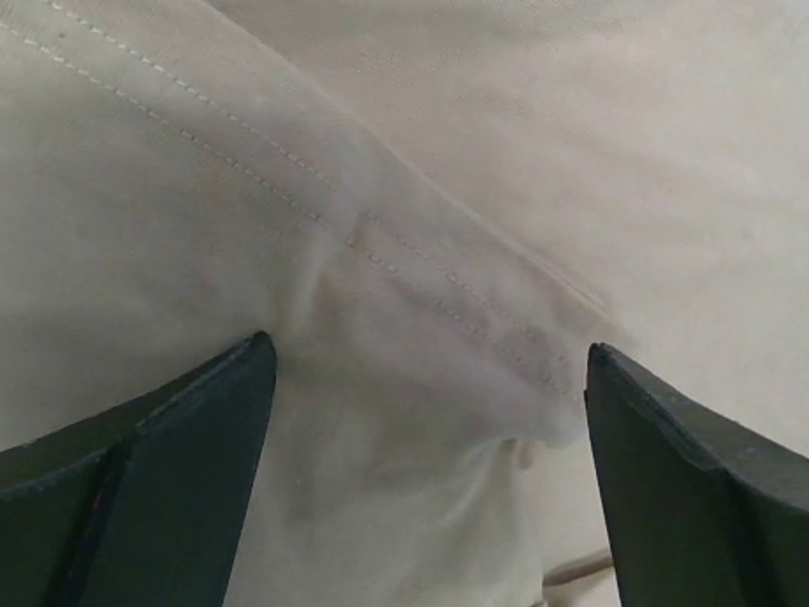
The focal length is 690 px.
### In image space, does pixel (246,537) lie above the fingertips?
No.

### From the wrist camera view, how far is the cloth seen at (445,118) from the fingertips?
Around 5.8 cm.

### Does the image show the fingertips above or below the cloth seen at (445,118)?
Below.

